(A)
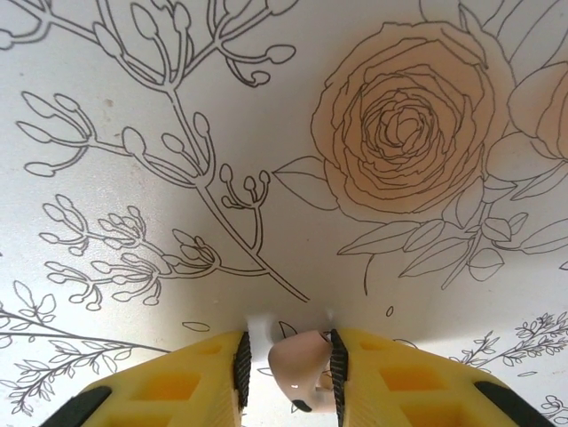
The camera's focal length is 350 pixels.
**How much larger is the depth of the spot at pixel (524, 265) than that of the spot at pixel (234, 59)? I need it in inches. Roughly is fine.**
1

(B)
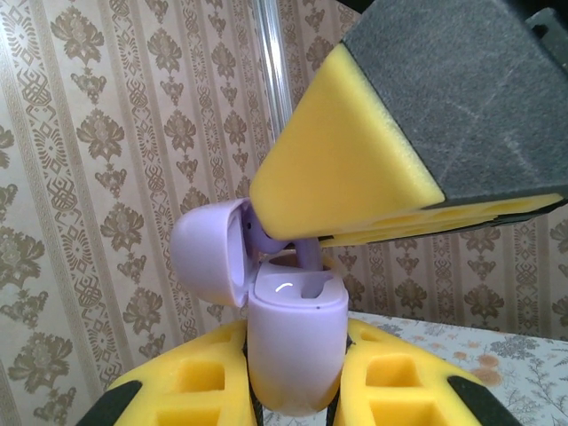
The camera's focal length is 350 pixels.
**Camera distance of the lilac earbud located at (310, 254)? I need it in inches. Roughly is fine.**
3

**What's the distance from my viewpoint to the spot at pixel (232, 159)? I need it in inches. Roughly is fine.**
28

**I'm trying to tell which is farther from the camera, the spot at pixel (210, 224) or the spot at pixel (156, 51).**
spot at pixel (156, 51)

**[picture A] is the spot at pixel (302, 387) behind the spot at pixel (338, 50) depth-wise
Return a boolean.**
True

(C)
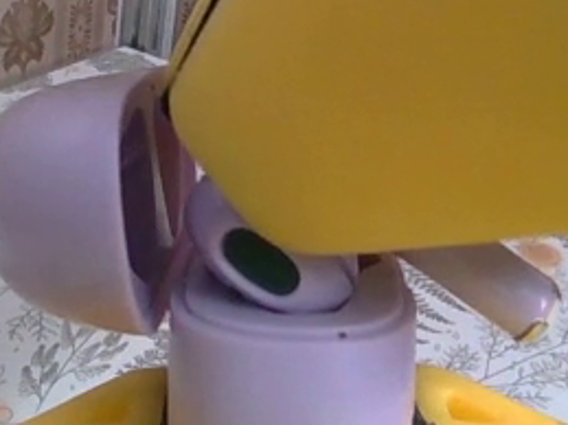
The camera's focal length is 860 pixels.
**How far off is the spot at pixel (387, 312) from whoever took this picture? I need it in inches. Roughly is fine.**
3

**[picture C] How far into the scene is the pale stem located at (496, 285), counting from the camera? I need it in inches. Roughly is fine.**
3

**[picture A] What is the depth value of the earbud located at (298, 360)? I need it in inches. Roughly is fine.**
3

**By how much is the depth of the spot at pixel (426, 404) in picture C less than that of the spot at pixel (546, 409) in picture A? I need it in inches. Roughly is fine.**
1

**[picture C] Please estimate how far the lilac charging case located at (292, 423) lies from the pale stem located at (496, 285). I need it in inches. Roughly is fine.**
1

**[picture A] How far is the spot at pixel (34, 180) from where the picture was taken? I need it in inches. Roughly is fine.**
3

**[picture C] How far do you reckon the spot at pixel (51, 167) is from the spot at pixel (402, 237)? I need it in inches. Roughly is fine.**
1

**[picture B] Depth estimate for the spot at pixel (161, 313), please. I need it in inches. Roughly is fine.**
22

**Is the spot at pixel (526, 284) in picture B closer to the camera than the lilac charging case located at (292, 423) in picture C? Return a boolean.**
False

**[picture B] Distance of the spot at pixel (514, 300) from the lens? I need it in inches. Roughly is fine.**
25

